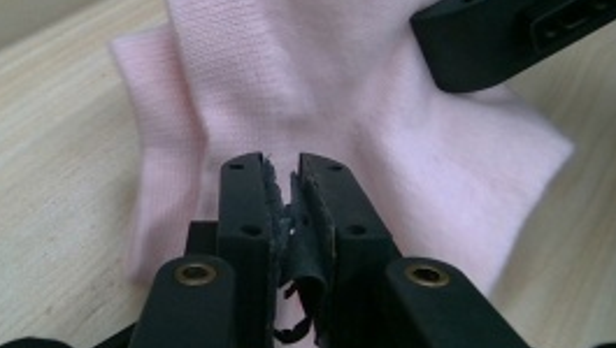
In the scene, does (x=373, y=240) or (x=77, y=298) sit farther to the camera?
(x=77, y=298)

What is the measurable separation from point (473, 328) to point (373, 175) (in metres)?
0.056

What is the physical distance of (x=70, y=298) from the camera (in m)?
0.115

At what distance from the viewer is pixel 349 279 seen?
6.9cm

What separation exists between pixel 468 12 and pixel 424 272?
7.4 cm

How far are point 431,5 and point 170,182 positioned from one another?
73mm

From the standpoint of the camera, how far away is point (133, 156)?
14.1 centimetres

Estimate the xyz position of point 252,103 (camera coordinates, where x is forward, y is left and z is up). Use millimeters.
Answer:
(94, 11, 13)

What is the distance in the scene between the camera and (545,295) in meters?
0.161

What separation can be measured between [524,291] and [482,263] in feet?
0.216

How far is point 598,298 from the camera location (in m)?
0.167

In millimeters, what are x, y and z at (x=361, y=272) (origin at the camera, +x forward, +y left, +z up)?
(69, -7, -13)

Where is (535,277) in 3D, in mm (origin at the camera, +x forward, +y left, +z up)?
(164, -68, -31)

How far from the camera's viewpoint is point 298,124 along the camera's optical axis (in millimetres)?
103

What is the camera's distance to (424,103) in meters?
0.117

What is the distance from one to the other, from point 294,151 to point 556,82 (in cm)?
16.6

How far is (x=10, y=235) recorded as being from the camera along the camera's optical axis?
0.117 metres

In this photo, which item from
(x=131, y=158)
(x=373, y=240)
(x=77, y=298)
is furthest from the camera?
(x=131, y=158)

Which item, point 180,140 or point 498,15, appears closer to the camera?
point 180,140

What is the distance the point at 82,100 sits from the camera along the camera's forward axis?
146 millimetres

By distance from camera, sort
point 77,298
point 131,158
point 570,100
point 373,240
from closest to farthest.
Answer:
point 373,240, point 77,298, point 131,158, point 570,100

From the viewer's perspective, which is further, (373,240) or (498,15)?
(498,15)

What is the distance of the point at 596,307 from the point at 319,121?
114 millimetres
